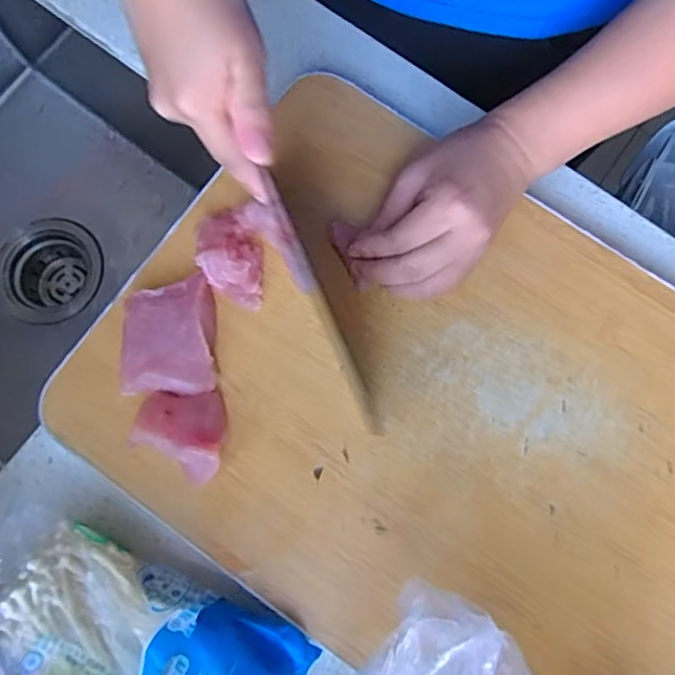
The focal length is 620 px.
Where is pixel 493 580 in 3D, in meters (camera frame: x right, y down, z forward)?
(0.090, 0.136, 0.367)

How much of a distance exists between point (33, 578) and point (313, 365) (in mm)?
188

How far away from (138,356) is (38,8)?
485 millimetres

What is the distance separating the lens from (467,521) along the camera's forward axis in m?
0.373

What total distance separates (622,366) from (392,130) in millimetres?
212

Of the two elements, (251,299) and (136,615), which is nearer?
(136,615)

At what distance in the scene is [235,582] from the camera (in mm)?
391

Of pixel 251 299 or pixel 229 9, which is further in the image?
pixel 251 299

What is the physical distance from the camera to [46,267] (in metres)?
0.688

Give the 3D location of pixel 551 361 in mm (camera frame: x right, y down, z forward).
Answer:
(135, 13, 385)

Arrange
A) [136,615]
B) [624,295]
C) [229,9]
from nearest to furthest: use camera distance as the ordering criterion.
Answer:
[229,9], [136,615], [624,295]

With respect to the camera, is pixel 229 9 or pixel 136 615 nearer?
pixel 229 9

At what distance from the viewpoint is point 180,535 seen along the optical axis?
0.383 meters

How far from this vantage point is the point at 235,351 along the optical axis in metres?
0.396

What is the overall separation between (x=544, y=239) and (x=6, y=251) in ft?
1.776

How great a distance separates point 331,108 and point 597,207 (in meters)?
0.196

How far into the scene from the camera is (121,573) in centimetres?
35.4

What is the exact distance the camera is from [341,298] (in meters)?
0.397

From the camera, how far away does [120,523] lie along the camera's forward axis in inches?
15.74

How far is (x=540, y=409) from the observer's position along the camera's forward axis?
15.04 inches

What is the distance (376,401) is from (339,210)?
0.126 m

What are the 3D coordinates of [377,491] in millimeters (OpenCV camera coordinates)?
(25, 89, 378)

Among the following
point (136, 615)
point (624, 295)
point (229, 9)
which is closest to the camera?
point (229, 9)
